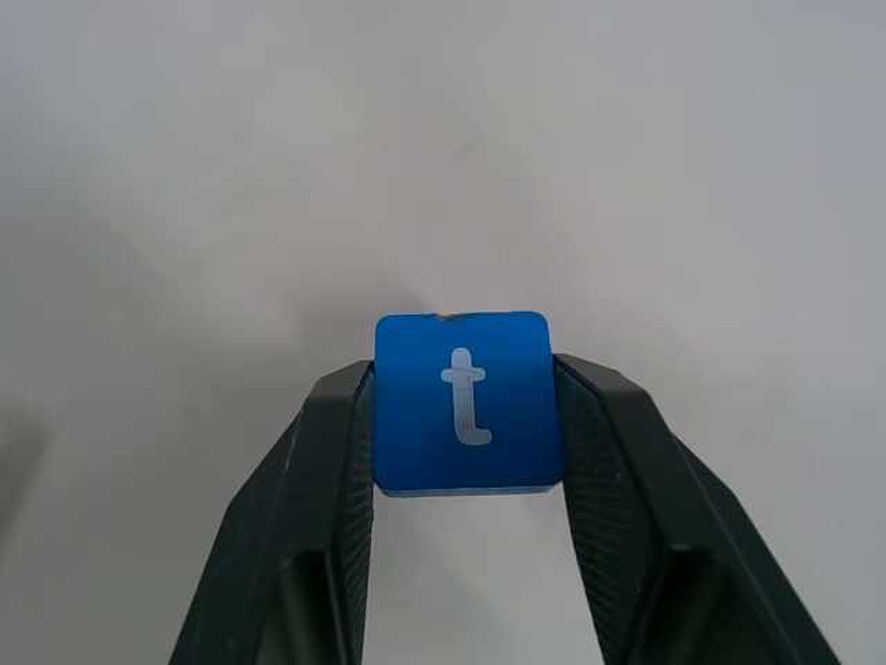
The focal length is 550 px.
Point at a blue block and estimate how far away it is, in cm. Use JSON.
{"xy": [465, 398], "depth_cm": 9.3}
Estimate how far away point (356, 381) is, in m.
0.085
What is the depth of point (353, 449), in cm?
7.1
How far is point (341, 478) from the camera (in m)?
0.065
